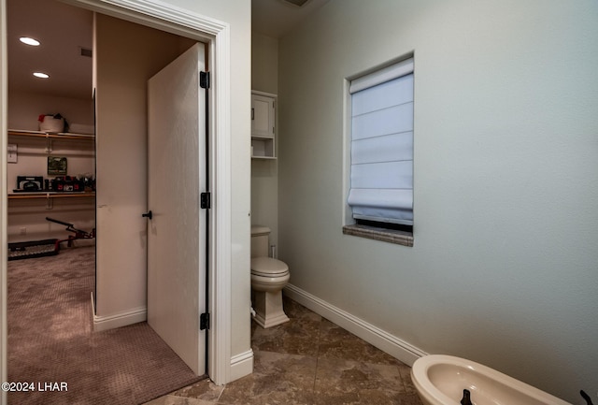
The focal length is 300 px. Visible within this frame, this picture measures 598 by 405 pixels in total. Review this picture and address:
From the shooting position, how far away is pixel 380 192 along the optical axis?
2215mm

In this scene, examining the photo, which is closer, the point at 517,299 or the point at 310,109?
the point at 517,299

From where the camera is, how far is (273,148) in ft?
10.3

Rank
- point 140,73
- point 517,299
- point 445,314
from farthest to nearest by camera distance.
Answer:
point 140,73
point 445,314
point 517,299

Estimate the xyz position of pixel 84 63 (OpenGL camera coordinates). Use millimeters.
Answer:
(-2763, 1794, -3881)

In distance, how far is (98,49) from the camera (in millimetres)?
2367

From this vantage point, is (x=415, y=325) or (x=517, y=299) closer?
(x=517, y=299)

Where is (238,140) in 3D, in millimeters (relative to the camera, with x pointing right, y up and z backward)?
(-363, 371, -1812)

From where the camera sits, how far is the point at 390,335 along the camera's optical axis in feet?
6.85

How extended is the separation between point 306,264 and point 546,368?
1864 mm

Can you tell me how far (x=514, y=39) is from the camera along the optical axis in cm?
146

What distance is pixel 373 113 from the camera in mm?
2273

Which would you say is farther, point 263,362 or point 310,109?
point 310,109

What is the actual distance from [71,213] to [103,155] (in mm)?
4191

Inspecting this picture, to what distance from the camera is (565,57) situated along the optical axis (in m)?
1.31

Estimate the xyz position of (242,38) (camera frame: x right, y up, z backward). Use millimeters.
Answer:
(-338, 977, -1800)

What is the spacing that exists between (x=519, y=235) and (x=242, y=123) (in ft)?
5.22

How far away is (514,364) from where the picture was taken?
58.0 inches

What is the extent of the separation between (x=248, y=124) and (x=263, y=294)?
1.42 metres

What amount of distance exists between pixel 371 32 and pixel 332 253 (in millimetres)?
1731

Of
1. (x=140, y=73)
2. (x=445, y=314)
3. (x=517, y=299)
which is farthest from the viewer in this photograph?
(x=140, y=73)

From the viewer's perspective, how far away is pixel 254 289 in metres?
2.53

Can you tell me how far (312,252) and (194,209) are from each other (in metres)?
1.32
